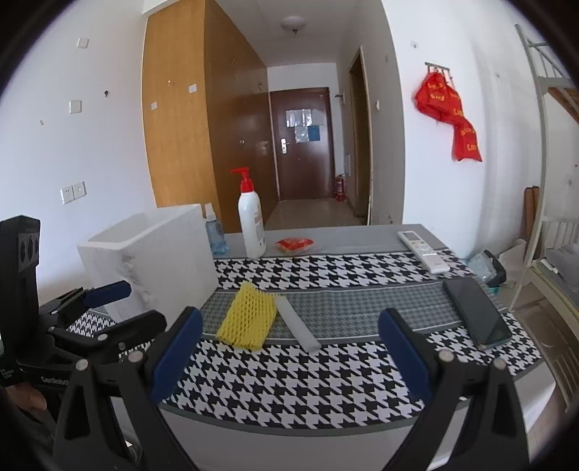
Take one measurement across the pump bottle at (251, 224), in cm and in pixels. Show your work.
Physical size: about 19.9 cm
Edges: (242, 167), (257, 258)
Size in the image = sqrt((257 - 242)^2 + (258 - 167)^2) = 92 px
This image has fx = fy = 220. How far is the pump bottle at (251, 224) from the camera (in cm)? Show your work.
Distance from the camera = focal length * physical size / size in the image = 220 * 19.9 / 92 = 47.6 cm
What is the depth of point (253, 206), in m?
0.45
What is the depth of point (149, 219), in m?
0.37
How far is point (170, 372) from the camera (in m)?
0.07
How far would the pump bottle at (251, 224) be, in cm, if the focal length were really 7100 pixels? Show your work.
Distance from the camera = focal length * physical size / size in the image = 7100 * 19.9 / 92 = 1535.8 cm
